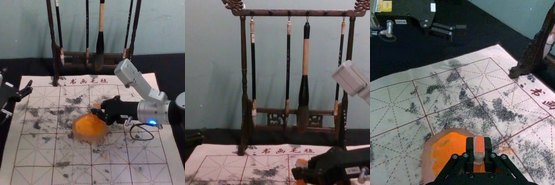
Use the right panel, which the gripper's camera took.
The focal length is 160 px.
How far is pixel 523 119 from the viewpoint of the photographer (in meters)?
0.264

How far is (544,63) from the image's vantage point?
333 mm

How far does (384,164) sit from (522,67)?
301 millimetres

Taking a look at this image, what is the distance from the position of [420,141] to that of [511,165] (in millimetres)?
163

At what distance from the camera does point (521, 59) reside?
12.06 inches

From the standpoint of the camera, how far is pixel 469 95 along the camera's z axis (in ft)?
1.000

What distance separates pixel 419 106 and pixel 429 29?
13.5 cm

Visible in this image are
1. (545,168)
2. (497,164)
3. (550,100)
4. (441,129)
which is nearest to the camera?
(497,164)

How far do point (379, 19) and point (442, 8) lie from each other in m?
0.411

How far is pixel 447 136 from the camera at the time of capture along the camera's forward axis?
232mm

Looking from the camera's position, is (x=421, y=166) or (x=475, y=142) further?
(x=421, y=166)

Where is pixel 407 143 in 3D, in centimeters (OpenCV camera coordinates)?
(-8.5, 7.8, 24.3)

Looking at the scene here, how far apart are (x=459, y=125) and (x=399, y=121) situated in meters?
0.103

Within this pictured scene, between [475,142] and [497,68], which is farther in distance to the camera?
[497,68]

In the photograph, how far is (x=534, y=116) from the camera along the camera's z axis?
0.266 meters

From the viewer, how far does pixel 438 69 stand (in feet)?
1.177

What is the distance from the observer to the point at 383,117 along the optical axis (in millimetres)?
275

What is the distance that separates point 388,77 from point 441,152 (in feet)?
0.700

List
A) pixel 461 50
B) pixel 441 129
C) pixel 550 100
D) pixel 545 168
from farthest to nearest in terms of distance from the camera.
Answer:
pixel 461 50 → pixel 550 100 → pixel 441 129 → pixel 545 168

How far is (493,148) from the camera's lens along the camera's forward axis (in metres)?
0.233

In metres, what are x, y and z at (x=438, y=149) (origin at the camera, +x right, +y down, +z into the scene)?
(-0.034, 0.081, 0.220)

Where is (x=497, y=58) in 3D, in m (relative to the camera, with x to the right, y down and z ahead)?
(0.088, -0.085, 0.384)

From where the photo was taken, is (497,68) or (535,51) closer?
(535,51)
